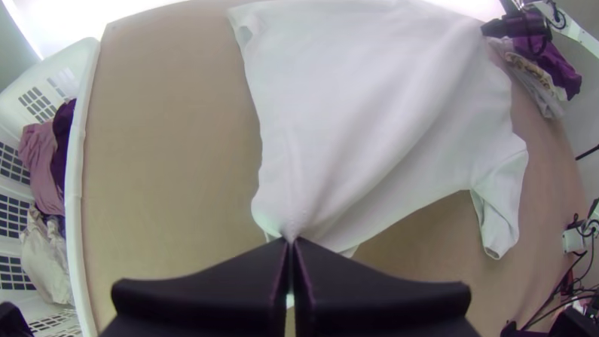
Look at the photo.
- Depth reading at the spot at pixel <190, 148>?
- 30 centimeters.
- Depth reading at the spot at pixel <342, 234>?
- 26 centimeters.
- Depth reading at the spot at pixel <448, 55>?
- 45 centimeters.
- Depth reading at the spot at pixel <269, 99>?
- 33 centimeters.
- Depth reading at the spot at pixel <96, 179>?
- 27 centimeters.
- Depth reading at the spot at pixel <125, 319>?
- 4 centimeters.
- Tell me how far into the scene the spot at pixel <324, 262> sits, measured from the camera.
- About 7 centimeters.
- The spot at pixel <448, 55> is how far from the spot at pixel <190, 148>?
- About 52 centimeters, straight-line.
